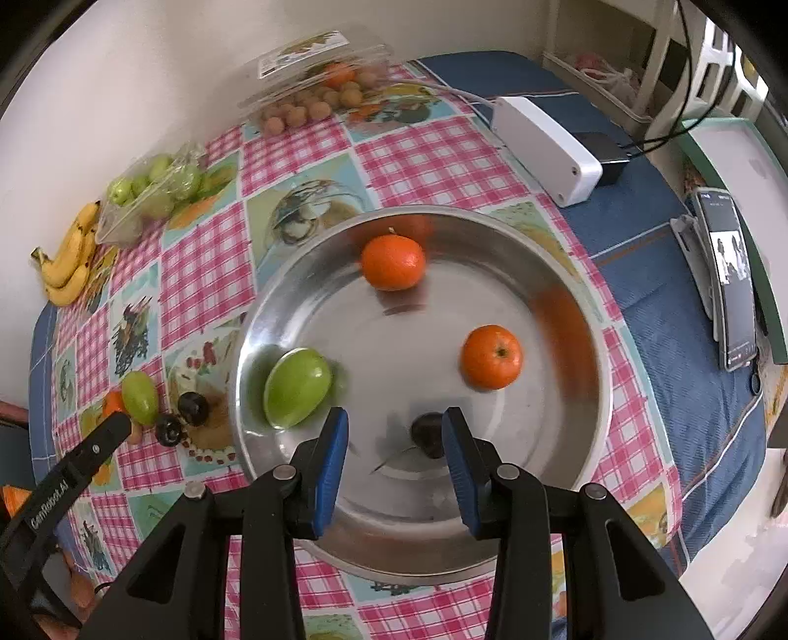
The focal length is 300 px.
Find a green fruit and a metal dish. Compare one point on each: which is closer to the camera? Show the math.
Green fruit: at (299, 381), depth ≈ 17.0 cm
Metal dish: at (392, 347), depth ≈ 19.8 cm
Depths: 17.0 < 19.8
Closer to the camera: green fruit
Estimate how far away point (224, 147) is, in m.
0.31
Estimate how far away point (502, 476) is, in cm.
7.3
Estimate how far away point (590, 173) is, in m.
0.17
